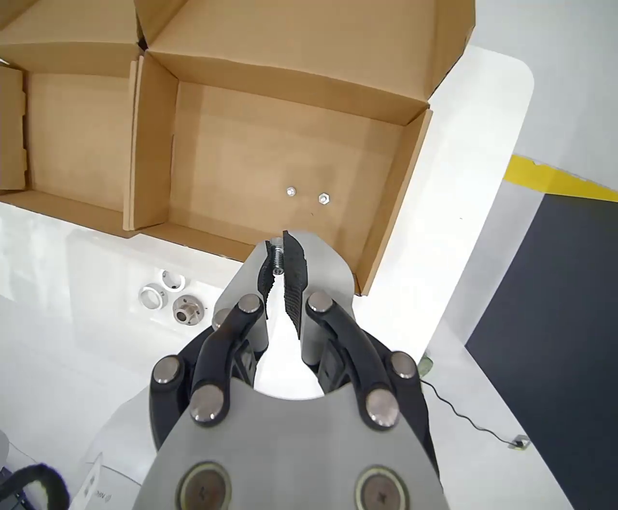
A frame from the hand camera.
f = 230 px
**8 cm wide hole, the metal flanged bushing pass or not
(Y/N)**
Y

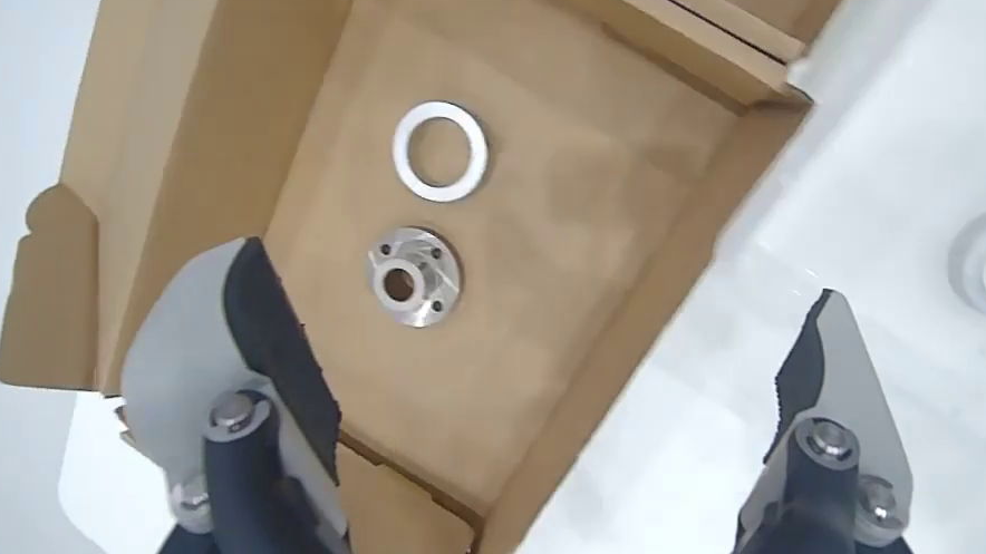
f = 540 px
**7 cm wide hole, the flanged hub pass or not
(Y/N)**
Y

